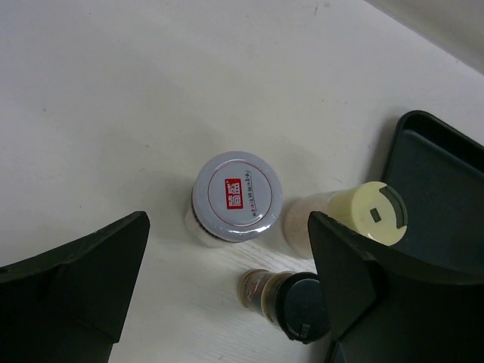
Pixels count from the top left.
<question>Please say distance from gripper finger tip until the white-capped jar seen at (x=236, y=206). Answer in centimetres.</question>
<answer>5</answer>
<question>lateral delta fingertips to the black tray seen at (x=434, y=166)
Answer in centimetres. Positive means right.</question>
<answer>25</answer>
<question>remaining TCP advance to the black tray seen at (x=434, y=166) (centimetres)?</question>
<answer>17</answer>
